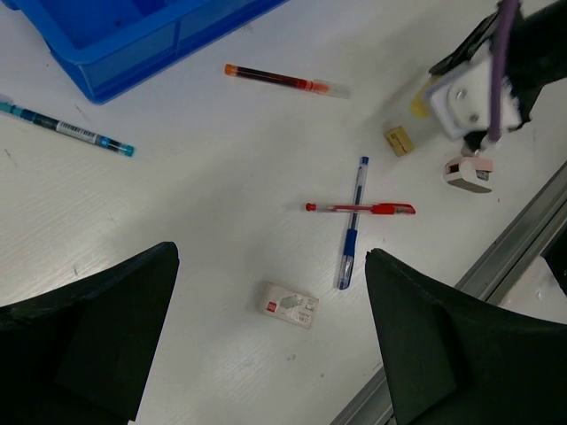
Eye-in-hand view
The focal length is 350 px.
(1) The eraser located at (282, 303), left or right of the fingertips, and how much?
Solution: 4 millimeters right
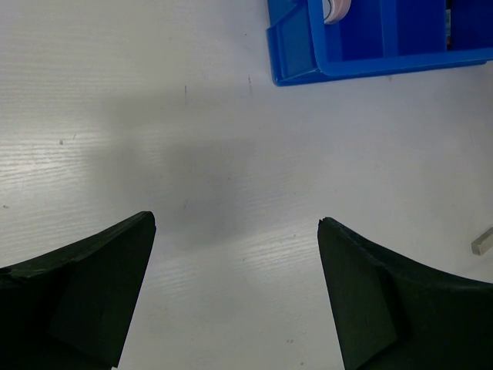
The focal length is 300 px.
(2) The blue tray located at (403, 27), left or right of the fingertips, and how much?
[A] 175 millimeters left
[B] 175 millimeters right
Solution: [B] 175 millimeters right
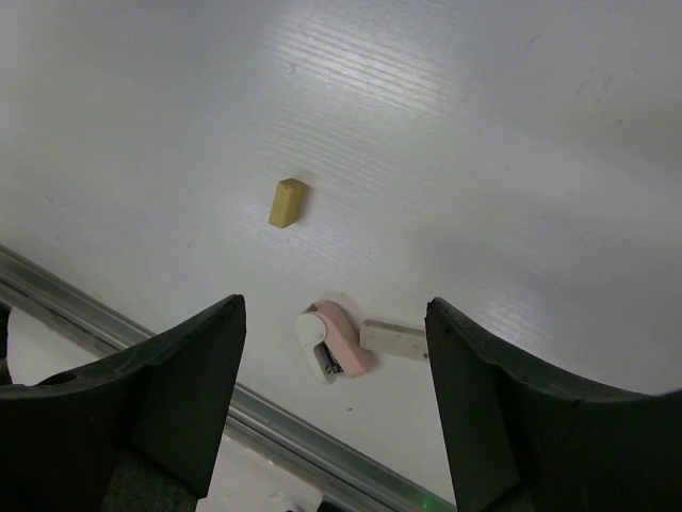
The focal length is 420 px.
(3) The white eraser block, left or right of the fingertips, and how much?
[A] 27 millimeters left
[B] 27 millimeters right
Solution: [B] 27 millimeters right
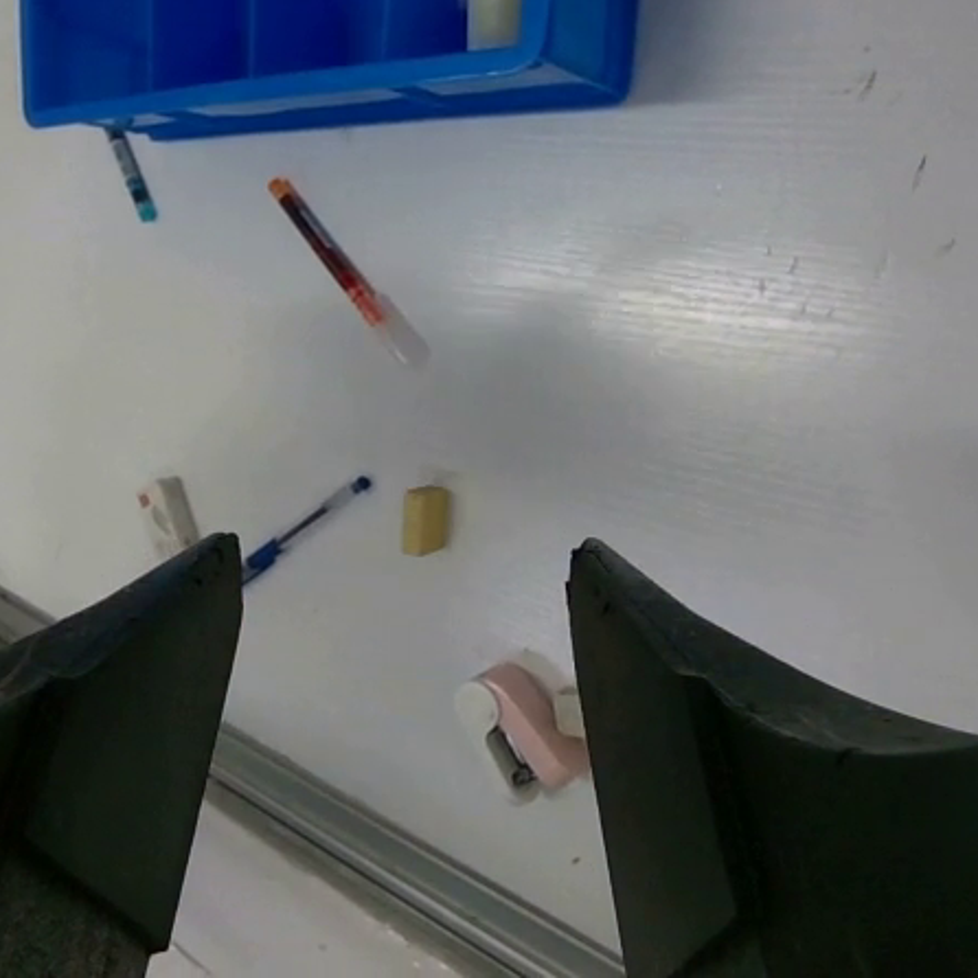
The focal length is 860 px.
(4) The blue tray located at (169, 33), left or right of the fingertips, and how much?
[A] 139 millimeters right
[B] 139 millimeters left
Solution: [B] 139 millimeters left
